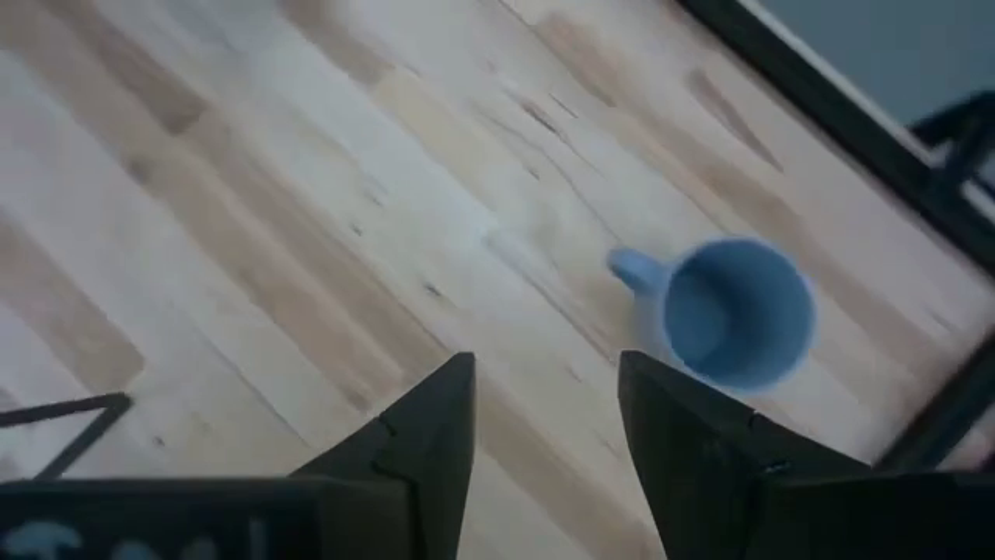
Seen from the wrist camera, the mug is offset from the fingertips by 153 mm right.
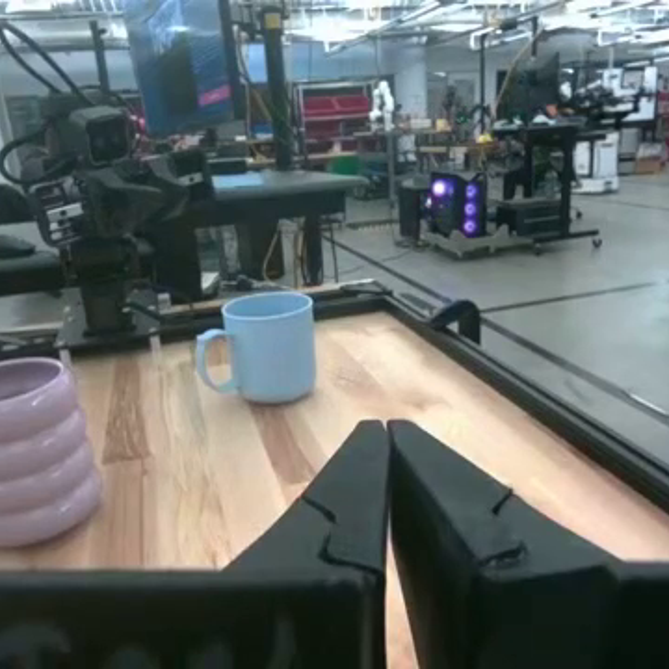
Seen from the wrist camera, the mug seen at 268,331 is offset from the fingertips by 64 mm left.
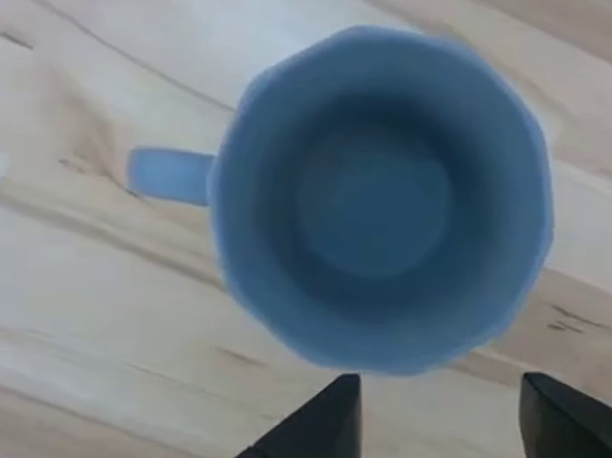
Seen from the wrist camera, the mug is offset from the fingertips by 17 mm left.
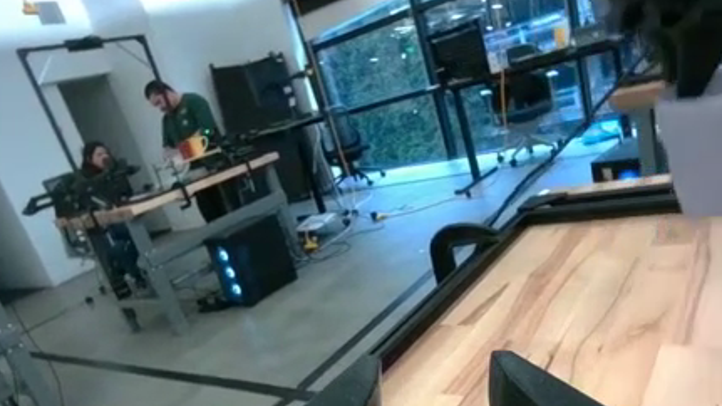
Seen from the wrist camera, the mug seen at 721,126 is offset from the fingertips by 241 mm right.
